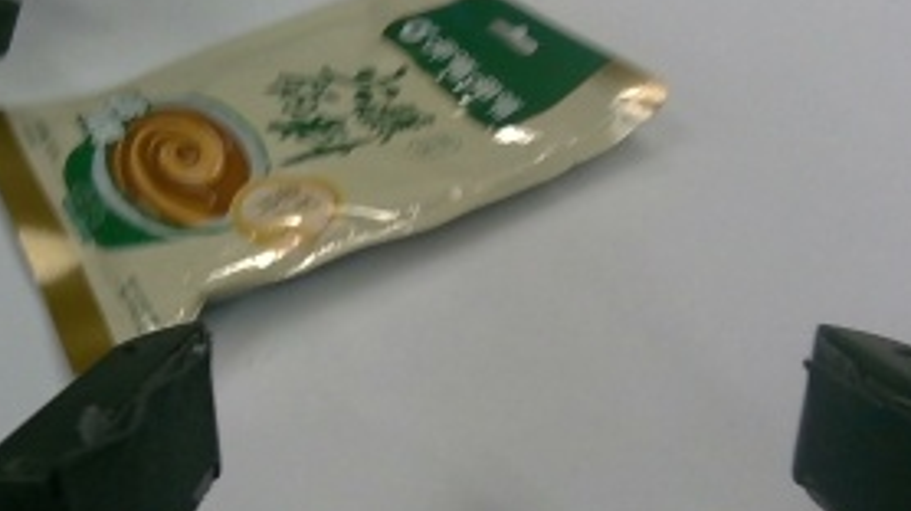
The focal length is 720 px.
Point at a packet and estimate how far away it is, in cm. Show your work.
Position in the image: (394, 109)
Edges: (23, 243), (554, 28)
Apparent size = sqrt((554 - 23)**2 + (243 - 28)**2) = 573 px
Real size ~ 18.1 cm
Distance from the camera = focal length * real size / apparent size = 720 * 18.1 / 573 = 22.7 cm
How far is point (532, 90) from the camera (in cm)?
22.9
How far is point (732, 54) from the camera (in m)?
0.259
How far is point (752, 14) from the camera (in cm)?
27.5
